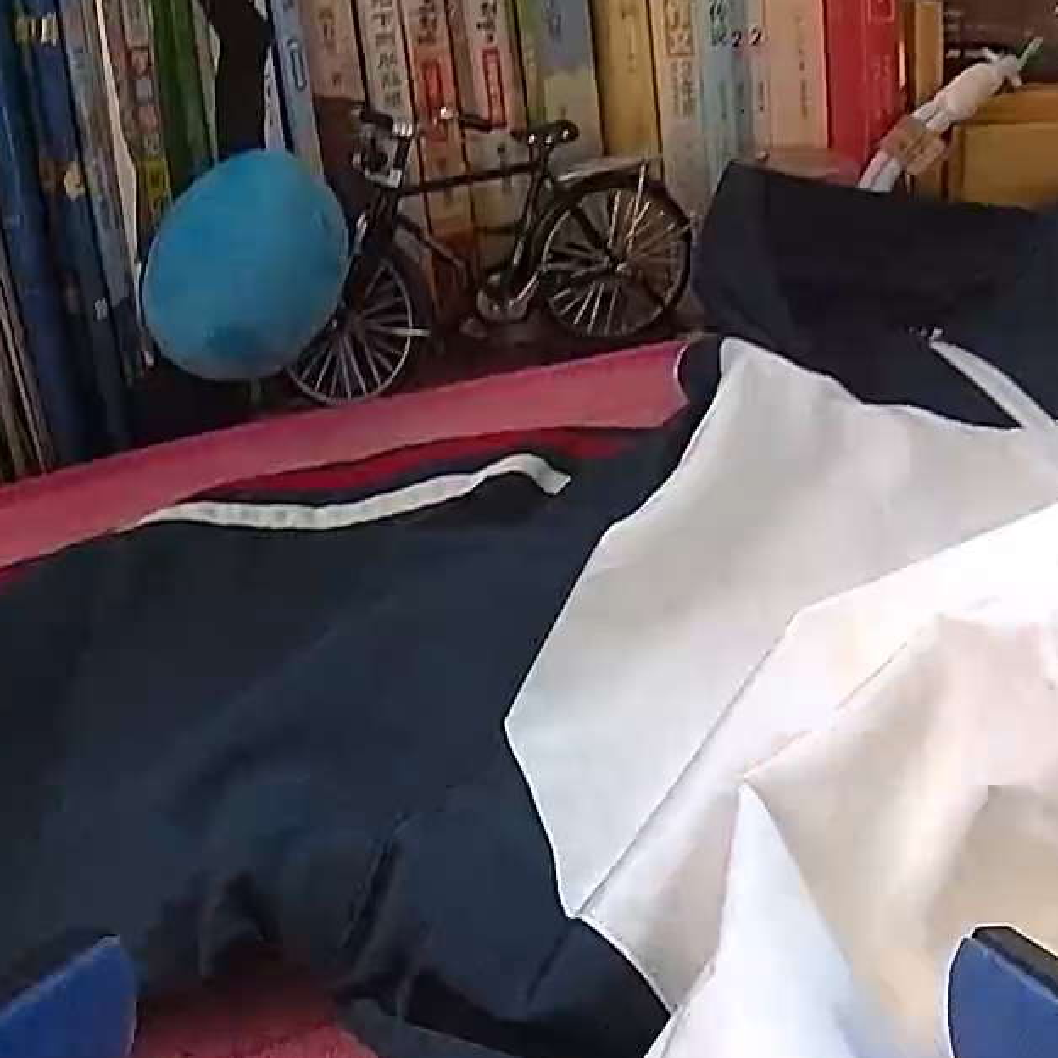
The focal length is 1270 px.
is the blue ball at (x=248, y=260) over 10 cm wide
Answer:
no
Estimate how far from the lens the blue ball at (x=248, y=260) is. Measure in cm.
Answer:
approx. 38 cm
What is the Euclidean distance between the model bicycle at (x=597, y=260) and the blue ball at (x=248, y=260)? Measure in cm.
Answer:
approx. 14 cm
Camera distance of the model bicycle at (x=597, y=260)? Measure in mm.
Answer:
approx. 464 mm
